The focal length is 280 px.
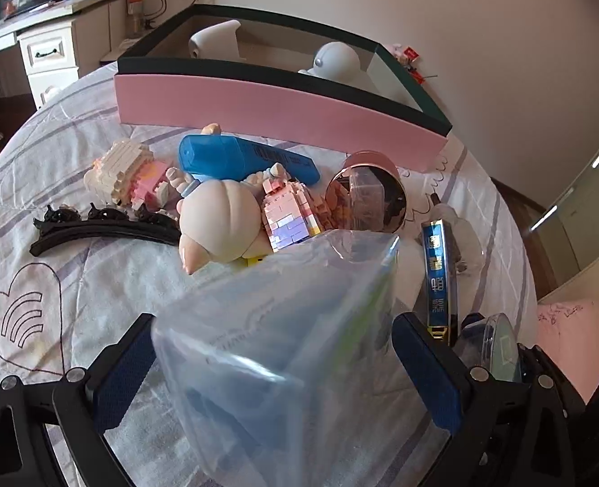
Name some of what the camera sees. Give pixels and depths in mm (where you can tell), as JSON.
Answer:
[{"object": "clear plastic box", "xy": [281, 358]}, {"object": "doll", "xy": [218, 218], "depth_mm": 112}, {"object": "blue case", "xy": [245, 160], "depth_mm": 134}, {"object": "black curved clip", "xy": [101, 227], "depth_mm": 118}]

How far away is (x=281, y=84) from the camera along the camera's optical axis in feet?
0.552

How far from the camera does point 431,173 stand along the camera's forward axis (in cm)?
24.9

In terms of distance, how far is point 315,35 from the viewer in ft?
1.015

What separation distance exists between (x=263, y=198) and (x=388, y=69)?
0.298 m

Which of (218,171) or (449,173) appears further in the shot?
(449,173)

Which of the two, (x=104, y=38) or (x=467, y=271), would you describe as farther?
(x=104, y=38)

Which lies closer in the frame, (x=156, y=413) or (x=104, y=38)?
(x=156, y=413)

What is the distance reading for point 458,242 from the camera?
7.09 inches

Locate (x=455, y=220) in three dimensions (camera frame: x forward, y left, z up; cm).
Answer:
(18.5, -11.8, 1.6)

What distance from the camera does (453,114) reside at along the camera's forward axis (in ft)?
4.585

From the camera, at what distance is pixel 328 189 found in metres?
0.148

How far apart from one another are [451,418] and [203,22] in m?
0.444

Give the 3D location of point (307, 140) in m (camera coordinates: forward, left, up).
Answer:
(0.210, -0.007, 0.082)

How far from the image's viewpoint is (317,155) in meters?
0.209

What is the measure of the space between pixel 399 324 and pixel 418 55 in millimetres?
1534

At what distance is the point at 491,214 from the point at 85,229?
350mm

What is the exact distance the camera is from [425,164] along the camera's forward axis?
236 millimetres
